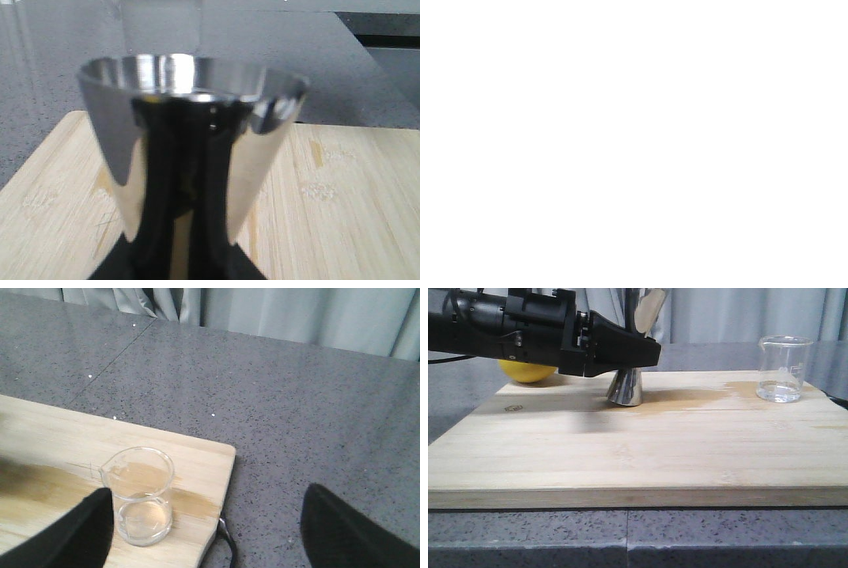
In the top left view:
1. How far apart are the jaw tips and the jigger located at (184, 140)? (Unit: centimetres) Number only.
6.5
